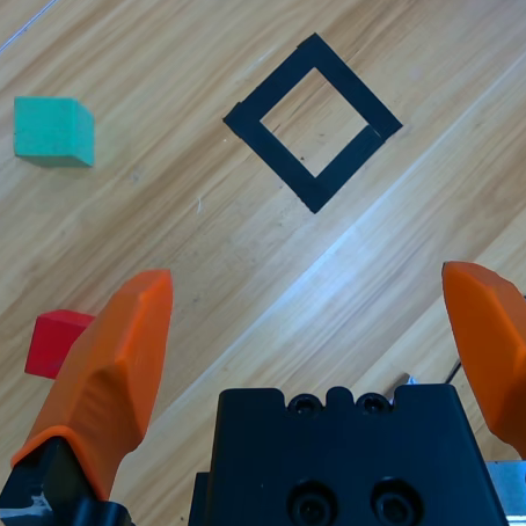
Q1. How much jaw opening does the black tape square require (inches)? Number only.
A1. 4.0

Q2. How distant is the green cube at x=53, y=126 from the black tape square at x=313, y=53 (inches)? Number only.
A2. 7.9

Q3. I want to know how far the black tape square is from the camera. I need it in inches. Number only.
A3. 14.2

